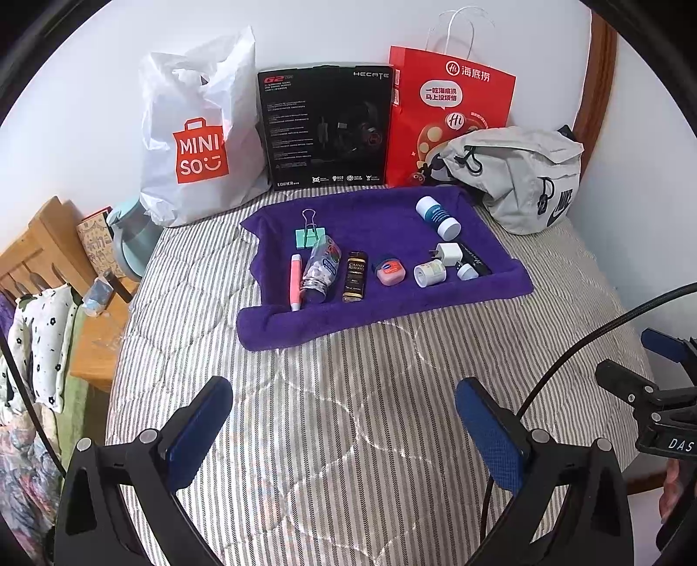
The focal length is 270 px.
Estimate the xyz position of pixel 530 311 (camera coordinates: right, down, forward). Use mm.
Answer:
(265, 13, 313)

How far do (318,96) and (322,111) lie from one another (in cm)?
2.9

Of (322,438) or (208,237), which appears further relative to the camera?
(208,237)

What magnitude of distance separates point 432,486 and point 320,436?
4.75 inches

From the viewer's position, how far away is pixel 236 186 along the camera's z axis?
0.39 m

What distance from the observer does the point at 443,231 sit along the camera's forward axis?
36.2 cm

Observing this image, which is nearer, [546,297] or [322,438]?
[322,438]

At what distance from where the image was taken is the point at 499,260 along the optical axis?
0.33m

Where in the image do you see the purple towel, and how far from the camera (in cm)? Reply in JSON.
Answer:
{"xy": [383, 305], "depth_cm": 28.5}

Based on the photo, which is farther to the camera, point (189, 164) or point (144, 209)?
point (144, 209)

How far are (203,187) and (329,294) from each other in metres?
0.27

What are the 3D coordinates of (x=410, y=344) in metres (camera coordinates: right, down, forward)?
(0.074, 0.047, 0.292)

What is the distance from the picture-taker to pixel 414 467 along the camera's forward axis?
0.21m

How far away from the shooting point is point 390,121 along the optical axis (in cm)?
37.4

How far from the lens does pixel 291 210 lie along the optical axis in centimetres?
38.3

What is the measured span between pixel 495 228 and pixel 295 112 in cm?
39.6

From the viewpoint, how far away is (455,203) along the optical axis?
408 millimetres

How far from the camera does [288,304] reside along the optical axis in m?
0.31
